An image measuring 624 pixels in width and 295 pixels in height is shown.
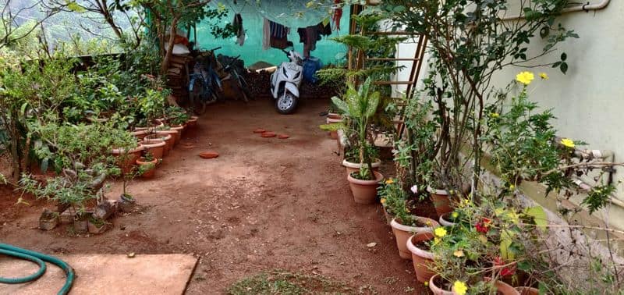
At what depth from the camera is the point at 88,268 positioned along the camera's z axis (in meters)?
2.77

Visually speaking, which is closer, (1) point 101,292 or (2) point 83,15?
(1) point 101,292

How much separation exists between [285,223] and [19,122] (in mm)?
2610

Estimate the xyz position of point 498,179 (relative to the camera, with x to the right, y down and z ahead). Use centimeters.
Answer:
(131, 22, 313)

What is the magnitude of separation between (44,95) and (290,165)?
8.24 feet

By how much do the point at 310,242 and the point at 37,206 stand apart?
2.30m

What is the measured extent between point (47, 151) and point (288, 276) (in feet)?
7.33

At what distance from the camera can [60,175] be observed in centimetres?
406

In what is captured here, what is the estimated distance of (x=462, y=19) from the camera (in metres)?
2.58

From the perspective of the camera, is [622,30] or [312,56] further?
[312,56]

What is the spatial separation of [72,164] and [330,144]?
11.1ft

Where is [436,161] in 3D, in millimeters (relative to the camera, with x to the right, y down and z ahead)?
(918, 107, 3291)

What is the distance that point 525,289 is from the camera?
2127 millimetres

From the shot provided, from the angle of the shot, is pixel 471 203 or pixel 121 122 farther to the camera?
pixel 121 122

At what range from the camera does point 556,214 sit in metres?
2.41

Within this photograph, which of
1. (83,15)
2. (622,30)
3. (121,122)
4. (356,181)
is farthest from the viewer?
(83,15)

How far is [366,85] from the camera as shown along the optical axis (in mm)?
3768

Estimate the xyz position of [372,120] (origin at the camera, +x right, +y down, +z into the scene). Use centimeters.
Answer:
(57, -25, 421)

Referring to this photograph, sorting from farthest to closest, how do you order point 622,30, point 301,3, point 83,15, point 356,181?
point 301,3 → point 83,15 → point 356,181 → point 622,30

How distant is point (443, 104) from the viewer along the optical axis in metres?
3.23

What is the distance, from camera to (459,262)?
6.95 feet

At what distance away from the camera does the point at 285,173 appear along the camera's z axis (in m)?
4.82

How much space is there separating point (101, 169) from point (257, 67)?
679 centimetres
